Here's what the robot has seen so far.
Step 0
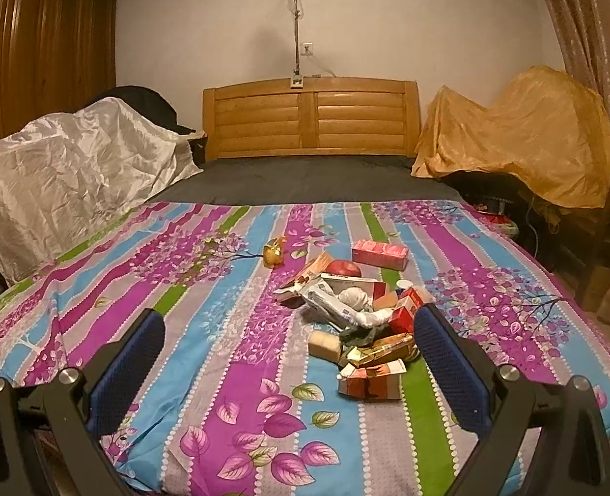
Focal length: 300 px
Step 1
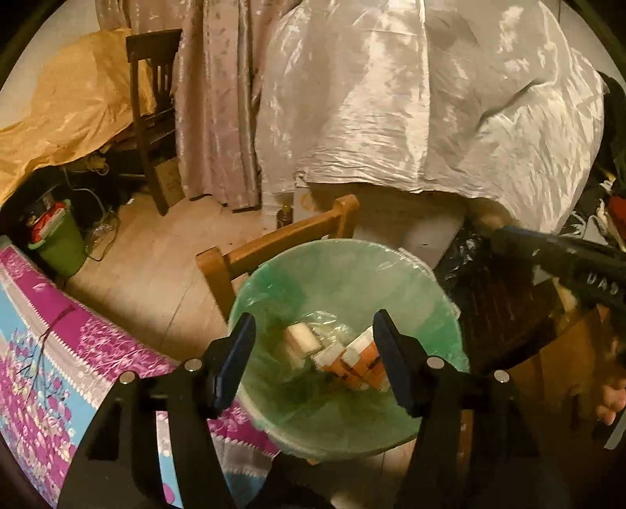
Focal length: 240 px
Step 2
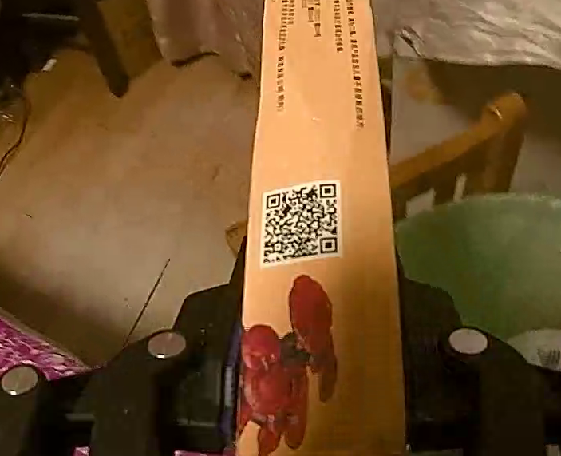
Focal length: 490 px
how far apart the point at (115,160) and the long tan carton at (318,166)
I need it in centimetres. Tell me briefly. About 113 cm, straight-line.
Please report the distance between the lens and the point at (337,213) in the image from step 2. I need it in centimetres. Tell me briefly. Roughly 8 cm.
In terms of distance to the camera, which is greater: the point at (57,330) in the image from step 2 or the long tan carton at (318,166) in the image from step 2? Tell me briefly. The point at (57,330) in the image from step 2, I'd say.
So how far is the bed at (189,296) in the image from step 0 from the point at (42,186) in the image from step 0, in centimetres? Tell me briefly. Around 100 cm, point to point.
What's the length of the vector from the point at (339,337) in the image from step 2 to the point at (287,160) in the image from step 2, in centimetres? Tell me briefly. It's about 3 cm.
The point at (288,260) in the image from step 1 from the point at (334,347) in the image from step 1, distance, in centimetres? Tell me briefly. I'd say 14 cm.
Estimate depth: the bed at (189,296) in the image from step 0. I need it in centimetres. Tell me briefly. Looks like 59 cm.
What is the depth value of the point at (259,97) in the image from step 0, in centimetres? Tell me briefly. Around 186 cm.
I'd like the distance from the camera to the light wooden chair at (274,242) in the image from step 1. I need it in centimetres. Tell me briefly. Looks like 31 cm.
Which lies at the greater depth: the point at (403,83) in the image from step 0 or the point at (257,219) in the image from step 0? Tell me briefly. The farther one is the point at (403,83) in the image from step 0.
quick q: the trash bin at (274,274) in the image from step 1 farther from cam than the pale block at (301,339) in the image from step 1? No
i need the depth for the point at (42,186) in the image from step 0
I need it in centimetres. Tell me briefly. I'd estimate 91 cm.
